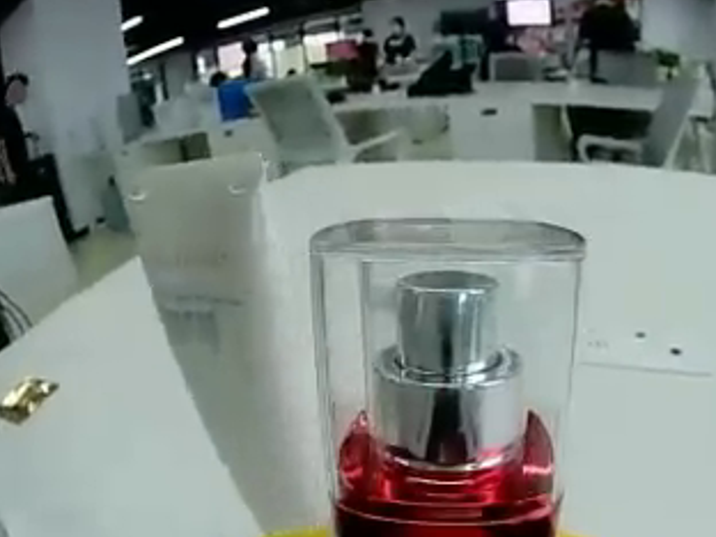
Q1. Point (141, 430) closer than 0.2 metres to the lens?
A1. No.

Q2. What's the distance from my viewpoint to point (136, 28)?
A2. Approx. 4.62 metres.

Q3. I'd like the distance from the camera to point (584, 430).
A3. Approx. 0.25 metres.

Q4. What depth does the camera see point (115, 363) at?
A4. Approx. 0.41 metres.

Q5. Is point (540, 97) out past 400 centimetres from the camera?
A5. No.

